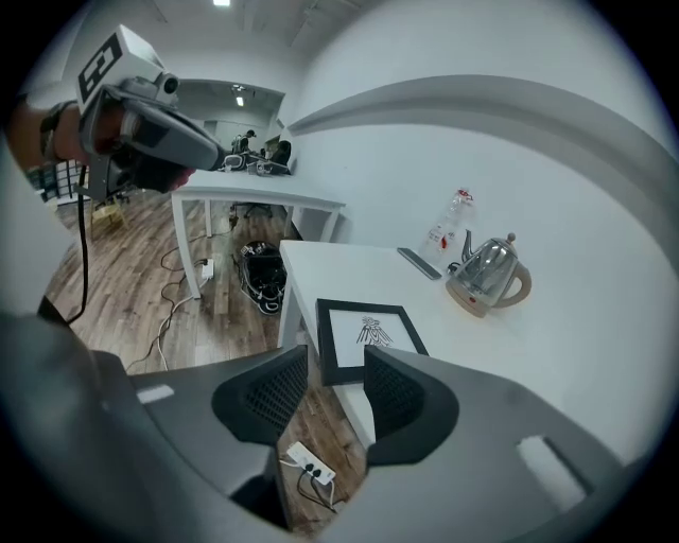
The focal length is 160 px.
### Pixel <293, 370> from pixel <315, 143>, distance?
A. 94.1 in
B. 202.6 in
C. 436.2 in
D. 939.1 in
A

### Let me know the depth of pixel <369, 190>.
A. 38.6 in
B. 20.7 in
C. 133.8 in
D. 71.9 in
A

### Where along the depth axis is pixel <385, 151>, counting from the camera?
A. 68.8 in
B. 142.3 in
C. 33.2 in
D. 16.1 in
C

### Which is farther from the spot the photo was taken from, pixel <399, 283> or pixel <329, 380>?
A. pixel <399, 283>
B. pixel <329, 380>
A

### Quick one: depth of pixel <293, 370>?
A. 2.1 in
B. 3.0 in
B

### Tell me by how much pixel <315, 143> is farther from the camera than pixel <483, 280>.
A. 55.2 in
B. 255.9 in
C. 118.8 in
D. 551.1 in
A

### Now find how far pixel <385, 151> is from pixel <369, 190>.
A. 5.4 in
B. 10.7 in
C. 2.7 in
B

